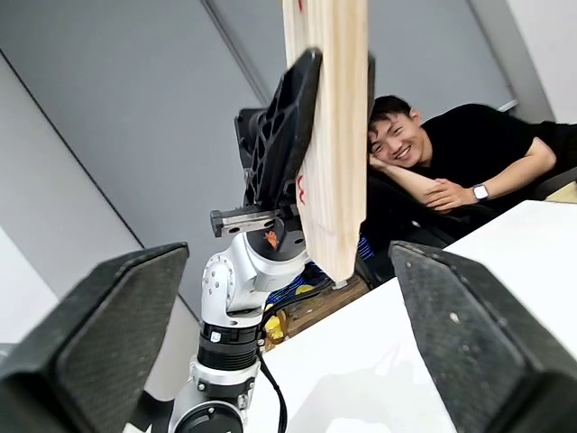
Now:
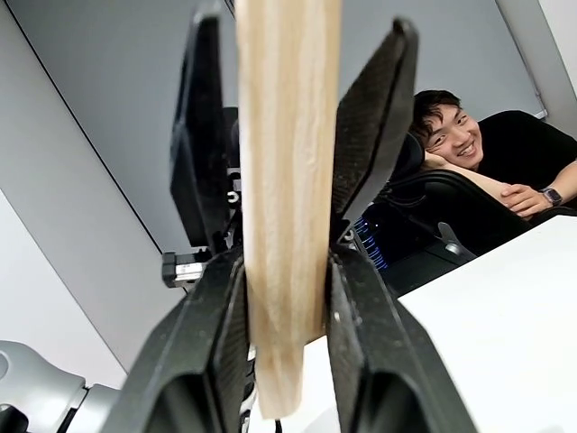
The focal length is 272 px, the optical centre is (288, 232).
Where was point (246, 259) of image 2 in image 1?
moved
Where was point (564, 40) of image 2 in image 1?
[531, 32]
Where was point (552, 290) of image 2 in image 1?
[518, 272]
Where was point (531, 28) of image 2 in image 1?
[499, 22]
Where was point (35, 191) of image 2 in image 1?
[13, 199]
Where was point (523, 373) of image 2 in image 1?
hidden
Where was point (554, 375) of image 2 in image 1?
hidden
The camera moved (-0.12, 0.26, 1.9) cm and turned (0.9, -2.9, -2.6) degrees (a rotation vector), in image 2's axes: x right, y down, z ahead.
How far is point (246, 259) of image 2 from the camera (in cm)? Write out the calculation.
Match in image 1: it moved, so can't triangulate
Estimated depth ≈ 7.7 cm
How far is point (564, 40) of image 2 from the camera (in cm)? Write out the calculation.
Match in image 1: (531, 32)
Lens distortion: too large to triangulate
Estimated depth ≈ 104.3 cm
